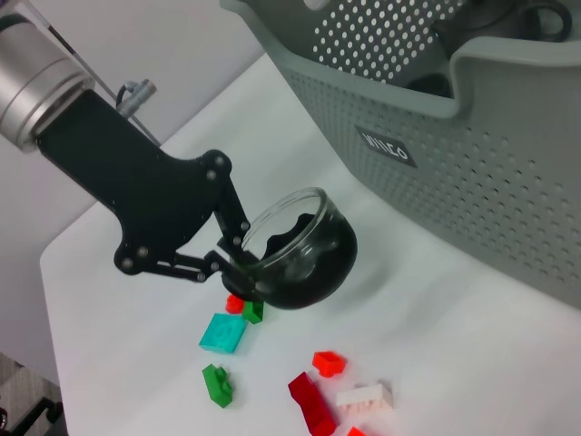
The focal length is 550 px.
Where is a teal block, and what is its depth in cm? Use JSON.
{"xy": [224, 331], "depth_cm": 44.7}
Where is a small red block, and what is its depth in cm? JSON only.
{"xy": [329, 363], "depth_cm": 36.5}
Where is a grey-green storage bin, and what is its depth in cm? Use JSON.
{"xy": [478, 165], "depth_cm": 26.1}
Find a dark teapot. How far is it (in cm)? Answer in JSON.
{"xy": [503, 18], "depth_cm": 46.9}
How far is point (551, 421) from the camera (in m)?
0.280
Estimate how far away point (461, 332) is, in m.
0.341
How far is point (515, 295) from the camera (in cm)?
33.7
